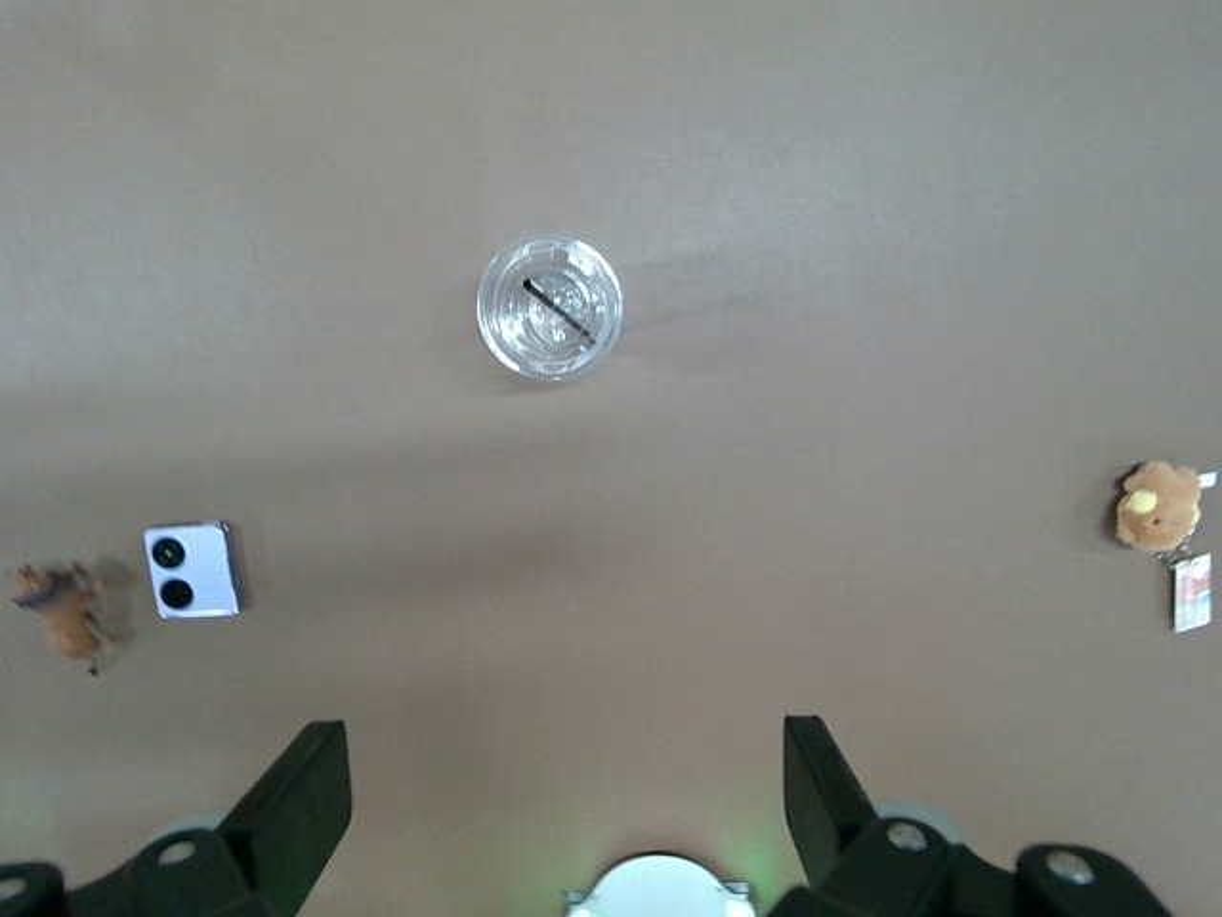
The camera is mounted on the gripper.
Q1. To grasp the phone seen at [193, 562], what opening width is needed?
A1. 7.9 cm

